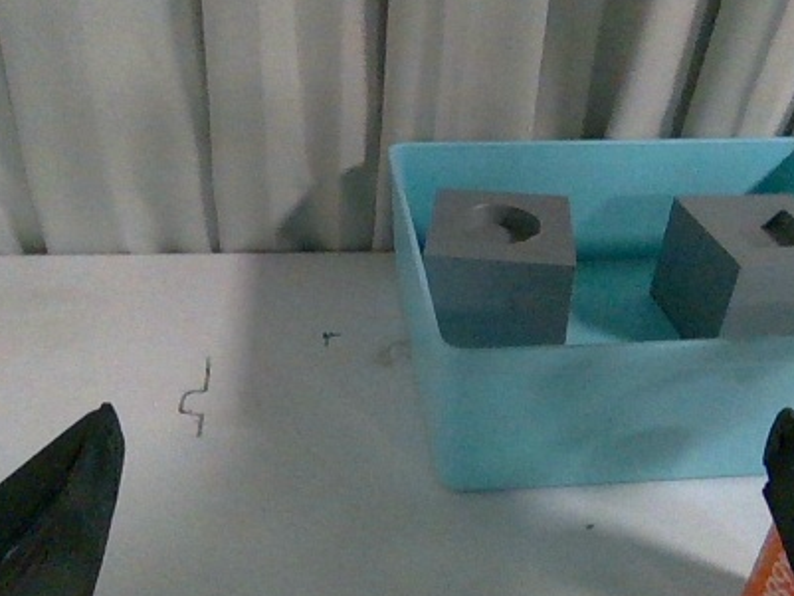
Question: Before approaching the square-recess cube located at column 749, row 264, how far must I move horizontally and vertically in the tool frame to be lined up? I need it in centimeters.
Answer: Shift 22.4 centimeters to the right and 17.0 centimeters down.

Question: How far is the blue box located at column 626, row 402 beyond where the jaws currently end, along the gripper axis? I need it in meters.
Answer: Something like 0.222 meters.

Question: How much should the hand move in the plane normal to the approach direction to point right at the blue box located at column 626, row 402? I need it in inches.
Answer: The sideways and vertical offset from the gripper's axis to the blue box located at column 626, row 402 is 4.9 inches to the right and 7.5 inches down.

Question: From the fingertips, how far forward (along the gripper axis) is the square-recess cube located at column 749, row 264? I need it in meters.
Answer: Approx. 0.321 meters.

